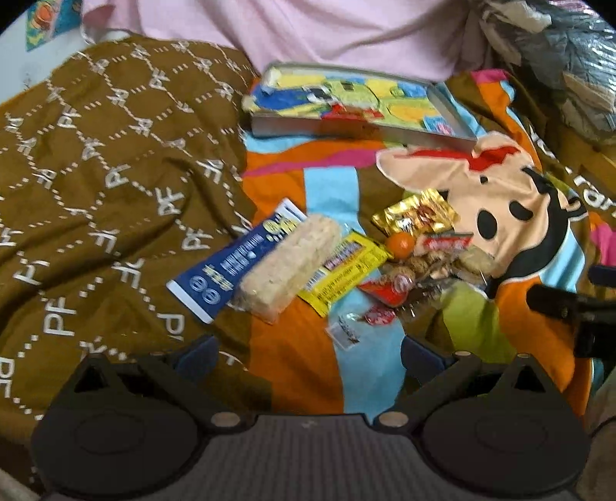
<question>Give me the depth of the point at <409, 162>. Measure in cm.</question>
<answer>32.6 cm</answer>
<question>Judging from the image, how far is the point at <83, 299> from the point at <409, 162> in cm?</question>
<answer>37.2 cm</answer>
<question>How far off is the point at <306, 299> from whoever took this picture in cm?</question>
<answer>25.1 cm</answer>
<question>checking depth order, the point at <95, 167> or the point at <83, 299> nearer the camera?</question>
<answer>The point at <83, 299></answer>
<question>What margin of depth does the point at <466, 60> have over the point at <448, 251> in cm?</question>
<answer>20.5 cm</answer>
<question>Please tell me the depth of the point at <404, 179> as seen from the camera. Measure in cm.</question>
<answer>32.6 cm</answer>
